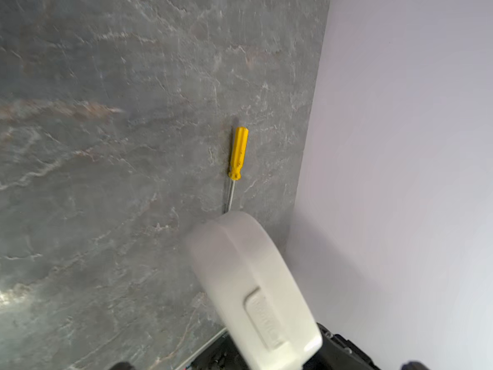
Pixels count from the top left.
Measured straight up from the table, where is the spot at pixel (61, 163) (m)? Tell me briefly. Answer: Its height is 0.000 m.
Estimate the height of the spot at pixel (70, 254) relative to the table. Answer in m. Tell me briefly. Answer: Its height is 0.000 m.
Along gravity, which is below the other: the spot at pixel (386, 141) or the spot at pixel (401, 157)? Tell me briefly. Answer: The spot at pixel (386, 141) is lower.
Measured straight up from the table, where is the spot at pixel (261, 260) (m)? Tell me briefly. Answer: It's 0.169 m up.
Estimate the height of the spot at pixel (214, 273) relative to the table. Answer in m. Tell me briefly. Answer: It's 0.153 m up.
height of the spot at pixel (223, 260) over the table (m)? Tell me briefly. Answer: Its height is 0.155 m.
